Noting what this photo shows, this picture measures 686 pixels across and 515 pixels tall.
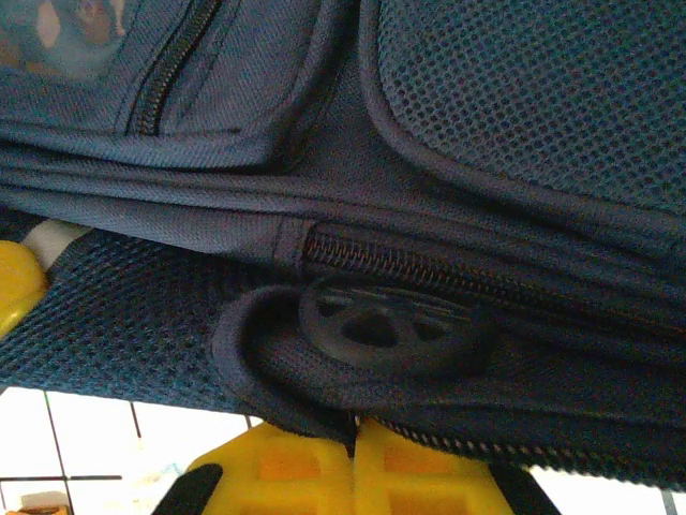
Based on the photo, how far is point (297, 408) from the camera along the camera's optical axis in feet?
0.240

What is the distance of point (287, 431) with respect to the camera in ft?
0.239

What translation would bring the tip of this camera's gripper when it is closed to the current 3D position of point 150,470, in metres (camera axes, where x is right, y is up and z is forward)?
(-0.133, -0.108, 0.193)

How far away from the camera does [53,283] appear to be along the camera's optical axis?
0.108m

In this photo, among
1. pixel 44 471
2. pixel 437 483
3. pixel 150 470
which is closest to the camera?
pixel 437 483

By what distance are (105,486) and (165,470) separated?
0.246 ft

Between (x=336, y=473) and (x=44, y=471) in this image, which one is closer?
(x=336, y=473)

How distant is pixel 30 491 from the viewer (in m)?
0.357

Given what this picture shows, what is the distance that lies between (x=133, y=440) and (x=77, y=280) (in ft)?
0.779

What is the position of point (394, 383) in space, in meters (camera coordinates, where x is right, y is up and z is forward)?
(0.009, -0.020, 0.069)

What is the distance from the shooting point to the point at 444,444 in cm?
6.4

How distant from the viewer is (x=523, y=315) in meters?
0.090

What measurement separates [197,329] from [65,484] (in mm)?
350

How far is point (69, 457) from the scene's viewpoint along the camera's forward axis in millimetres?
330

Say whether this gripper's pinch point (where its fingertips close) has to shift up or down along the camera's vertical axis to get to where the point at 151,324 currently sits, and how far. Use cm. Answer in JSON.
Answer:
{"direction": "up", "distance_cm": 2.0}

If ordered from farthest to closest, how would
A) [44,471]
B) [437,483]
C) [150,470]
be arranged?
[44,471] → [150,470] → [437,483]

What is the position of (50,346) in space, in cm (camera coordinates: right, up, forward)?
(-6.8, -2.0, 9.8)

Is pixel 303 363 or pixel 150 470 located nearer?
pixel 303 363

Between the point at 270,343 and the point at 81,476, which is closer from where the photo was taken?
the point at 270,343

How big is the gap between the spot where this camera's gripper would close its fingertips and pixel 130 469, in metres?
0.280

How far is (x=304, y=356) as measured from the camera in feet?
0.246

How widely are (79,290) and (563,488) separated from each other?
20.0 centimetres

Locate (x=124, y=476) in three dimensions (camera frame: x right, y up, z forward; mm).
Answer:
(-157, -155, 302)

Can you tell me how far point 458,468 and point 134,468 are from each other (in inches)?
12.09

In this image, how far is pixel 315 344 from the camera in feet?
0.245

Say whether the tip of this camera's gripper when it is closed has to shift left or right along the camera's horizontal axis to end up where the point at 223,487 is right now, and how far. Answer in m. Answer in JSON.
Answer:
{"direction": "left", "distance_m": 0.019}
